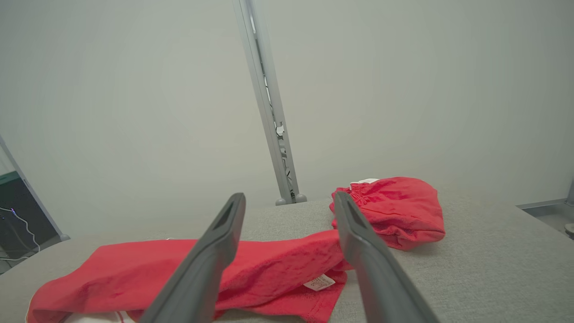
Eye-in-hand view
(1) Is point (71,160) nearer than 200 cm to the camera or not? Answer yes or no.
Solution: yes
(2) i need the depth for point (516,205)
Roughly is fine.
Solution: around 74 cm
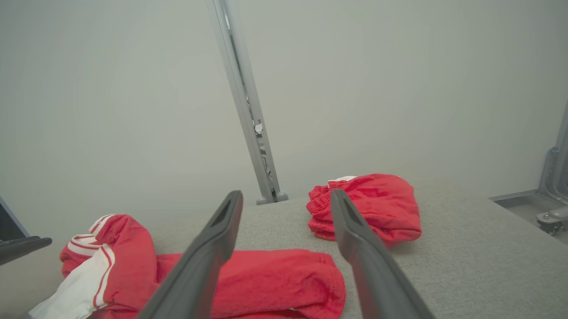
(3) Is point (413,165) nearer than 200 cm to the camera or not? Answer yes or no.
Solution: yes
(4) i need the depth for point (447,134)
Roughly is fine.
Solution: around 69 cm
